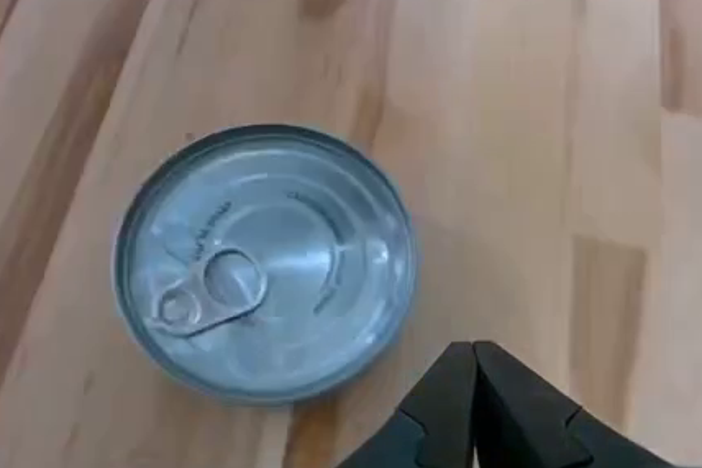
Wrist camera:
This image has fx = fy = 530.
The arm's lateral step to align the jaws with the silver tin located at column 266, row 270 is 5.8 cm left.
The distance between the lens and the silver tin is 15.8 cm.
